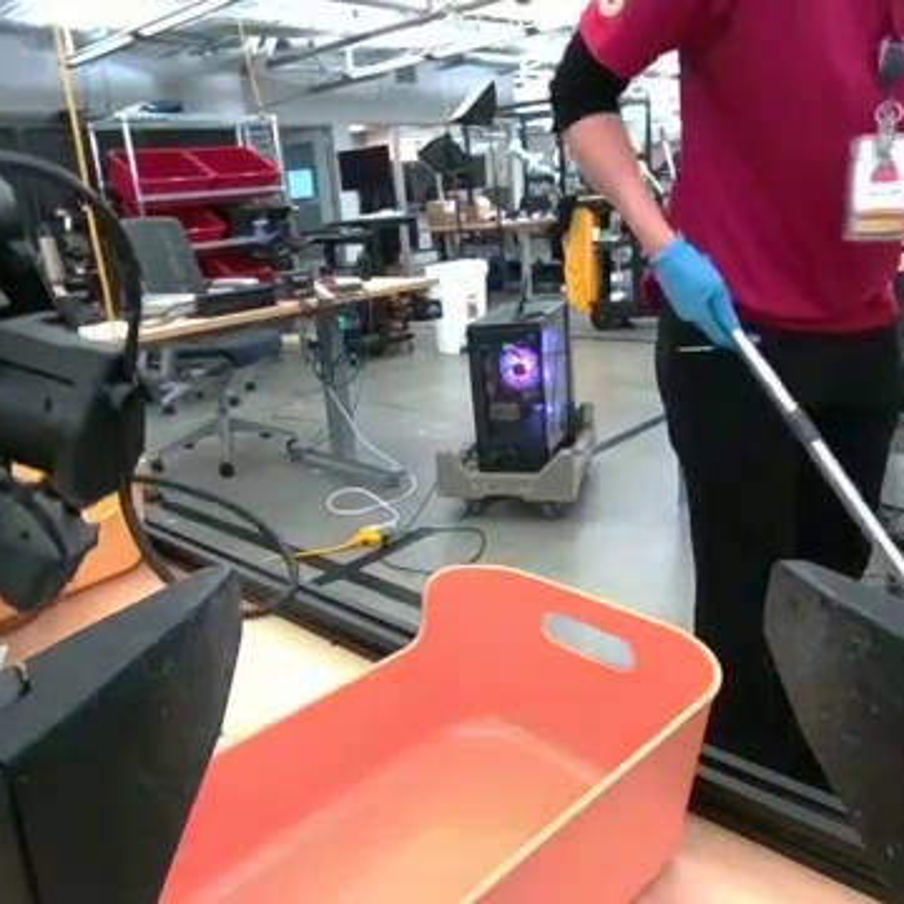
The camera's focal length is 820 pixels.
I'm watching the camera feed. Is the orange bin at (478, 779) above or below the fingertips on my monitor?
Below.
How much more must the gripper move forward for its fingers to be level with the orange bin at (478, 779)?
18.3 centimetres.
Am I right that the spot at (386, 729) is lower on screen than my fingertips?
Yes.
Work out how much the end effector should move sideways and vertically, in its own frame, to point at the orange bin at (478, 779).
1.3 centimetres right and 19.7 centimetres down.
